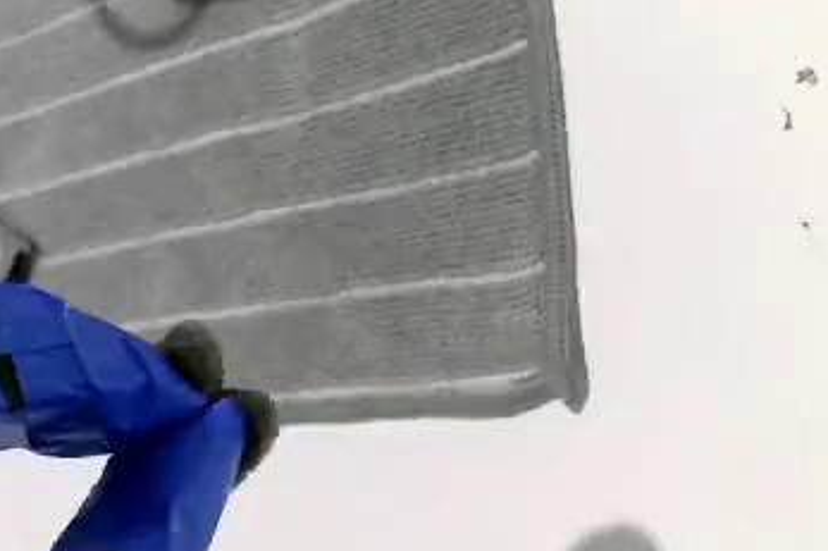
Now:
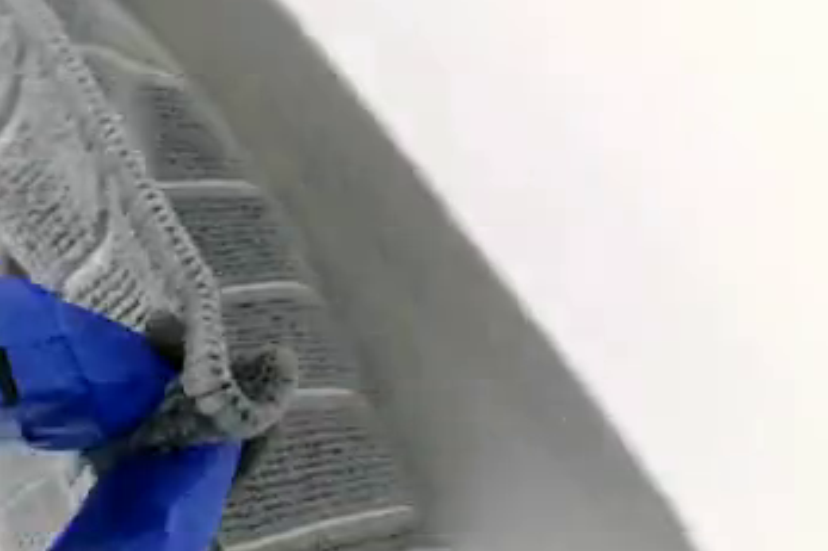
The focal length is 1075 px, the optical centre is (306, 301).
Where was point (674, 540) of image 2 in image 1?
[565, 165]
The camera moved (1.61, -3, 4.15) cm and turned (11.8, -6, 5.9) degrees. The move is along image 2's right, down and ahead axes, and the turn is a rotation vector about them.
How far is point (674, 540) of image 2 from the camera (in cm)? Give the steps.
In image 1: (565, 165)
Lens distortion: small
Corrected for the turn = (565, 165) rotated by (-11.8, 6, -5.9) degrees = (681, 354)
Disparity in y = 354 - 540 = -186 px
Pixels from centre = 354 - 301 = 53 px
Depth = (focal length * move down - pixels from centre * move ahead) / disparity = (1075 * (-3) - 53 * 4.15) / (-186) = (-3225 - 219.95) / (-186) = -3444.95 / (-186) = 18.5 cm
